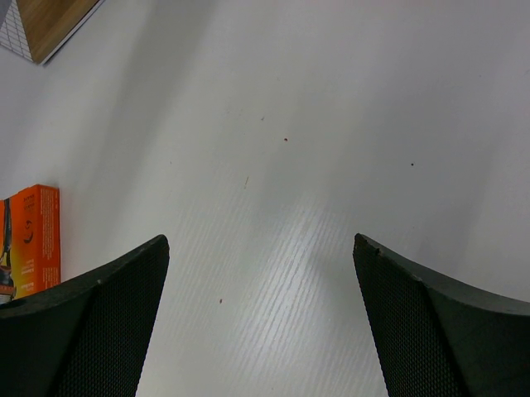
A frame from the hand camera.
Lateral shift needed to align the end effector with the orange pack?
Left 244 mm
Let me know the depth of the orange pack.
339 mm
